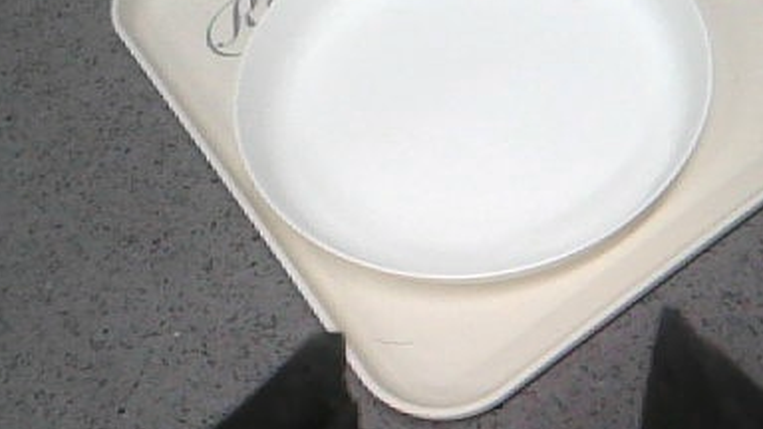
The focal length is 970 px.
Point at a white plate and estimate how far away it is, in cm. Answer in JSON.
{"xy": [475, 88], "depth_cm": 38.8}
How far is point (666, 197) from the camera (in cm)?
35.5
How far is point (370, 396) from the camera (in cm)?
32.5
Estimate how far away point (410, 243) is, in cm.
35.1
